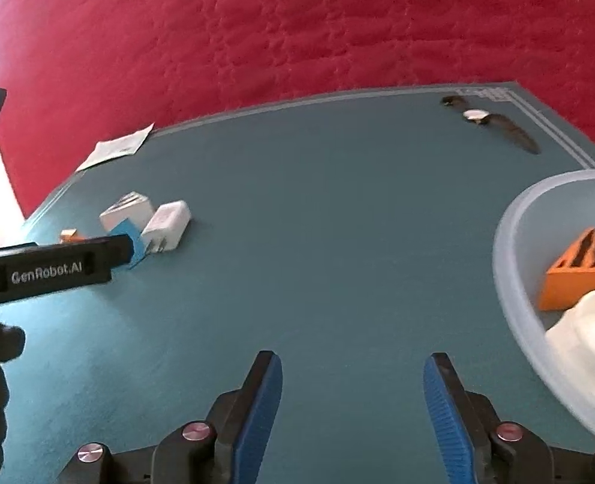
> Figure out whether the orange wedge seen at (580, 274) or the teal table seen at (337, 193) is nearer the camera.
The orange wedge
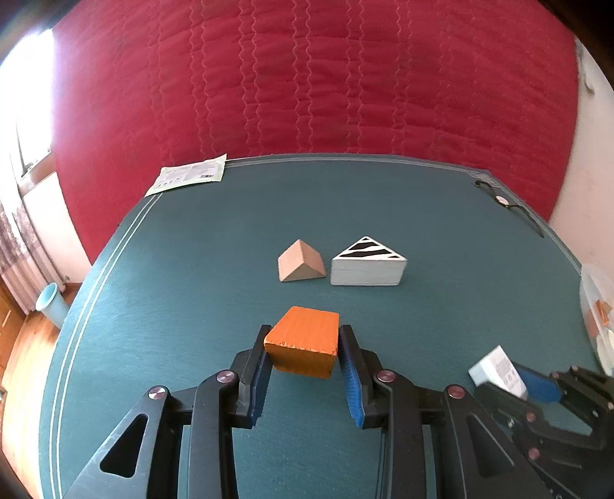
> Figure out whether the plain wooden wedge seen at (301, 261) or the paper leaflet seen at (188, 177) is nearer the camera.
The plain wooden wedge
